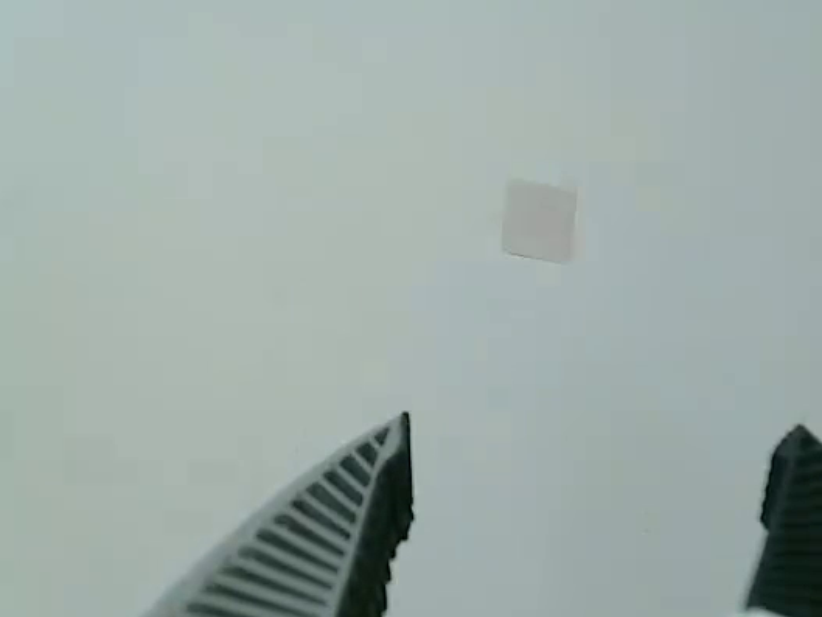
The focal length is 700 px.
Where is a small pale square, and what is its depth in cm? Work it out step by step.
Position in the image: (539, 223)
Edge pixels: (535, 259), (544, 183)
Size in the image = √((544 - 535)² + (259 - 183)²) = 77 px
Real size ≈ 5.8 cm
Depth = focal length · real size / size in the image = 700 · 5.8 / 77 = 52.7 cm
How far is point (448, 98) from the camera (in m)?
0.515
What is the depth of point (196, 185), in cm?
47.5
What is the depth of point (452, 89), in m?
0.515
